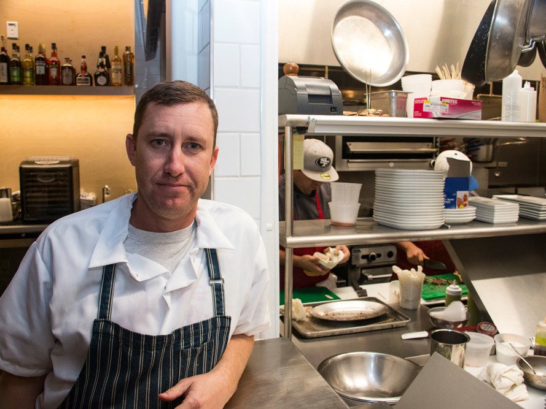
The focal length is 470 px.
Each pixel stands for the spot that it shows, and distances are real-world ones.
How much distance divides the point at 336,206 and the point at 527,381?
1.03 meters

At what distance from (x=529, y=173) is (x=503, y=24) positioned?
4926mm

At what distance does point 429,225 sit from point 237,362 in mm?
1109

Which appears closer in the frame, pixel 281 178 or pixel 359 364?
pixel 359 364

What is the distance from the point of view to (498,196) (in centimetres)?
264

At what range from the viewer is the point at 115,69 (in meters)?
4.05

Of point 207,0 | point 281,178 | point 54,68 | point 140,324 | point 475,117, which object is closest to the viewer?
point 140,324

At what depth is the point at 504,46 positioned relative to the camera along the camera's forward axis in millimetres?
1347

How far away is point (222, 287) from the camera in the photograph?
135 cm

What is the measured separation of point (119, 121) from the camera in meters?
4.39

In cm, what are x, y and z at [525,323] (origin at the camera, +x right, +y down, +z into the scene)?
(124, 58, 233)

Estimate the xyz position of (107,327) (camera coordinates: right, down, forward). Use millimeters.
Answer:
(-412, 306, 1183)

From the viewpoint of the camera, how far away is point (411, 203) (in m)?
2.04

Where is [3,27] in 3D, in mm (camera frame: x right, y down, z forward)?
(-2309, -1518, 4079)

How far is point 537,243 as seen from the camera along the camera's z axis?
2720 mm

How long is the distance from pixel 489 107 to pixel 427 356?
3123 mm

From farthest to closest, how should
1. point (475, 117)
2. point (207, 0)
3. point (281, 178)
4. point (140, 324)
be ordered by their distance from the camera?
point (281, 178) → point (475, 117) → point (207, 0) → point (140, 324)

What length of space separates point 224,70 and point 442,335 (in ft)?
4.40

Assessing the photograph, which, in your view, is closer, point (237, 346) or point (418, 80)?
point (237, 346)

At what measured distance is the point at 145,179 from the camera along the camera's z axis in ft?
4.15

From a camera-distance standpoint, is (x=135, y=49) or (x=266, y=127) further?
(x=135, y=49)

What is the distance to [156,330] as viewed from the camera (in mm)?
1250

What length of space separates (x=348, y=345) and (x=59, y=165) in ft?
8.49
